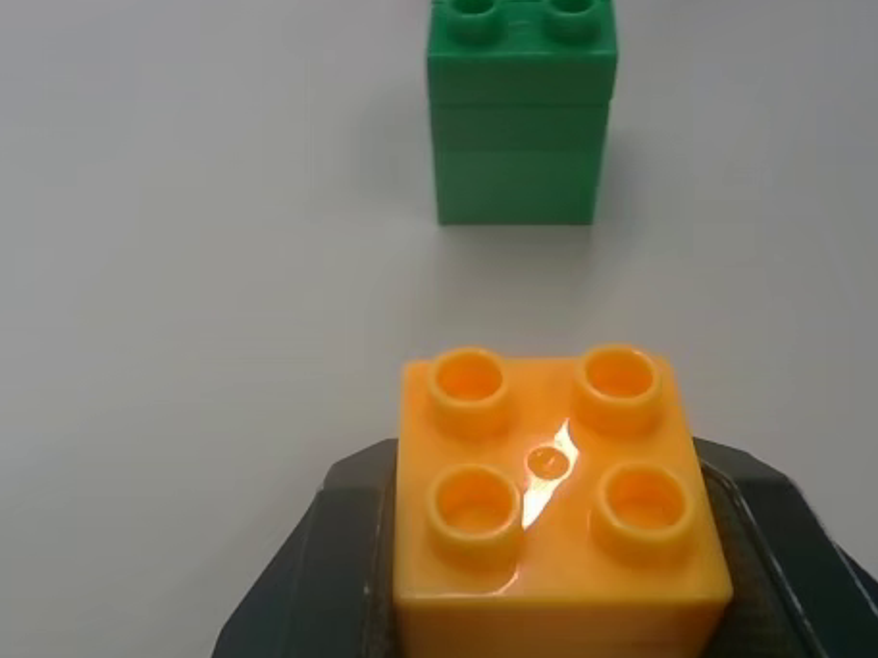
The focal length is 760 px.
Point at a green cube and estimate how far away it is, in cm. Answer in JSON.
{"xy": [522, 79], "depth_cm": 12.8}
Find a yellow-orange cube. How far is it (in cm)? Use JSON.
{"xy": [559, 535], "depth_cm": 7.3}
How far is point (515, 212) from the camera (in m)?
0.153
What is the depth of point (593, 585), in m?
0.070
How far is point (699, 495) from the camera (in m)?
0.078
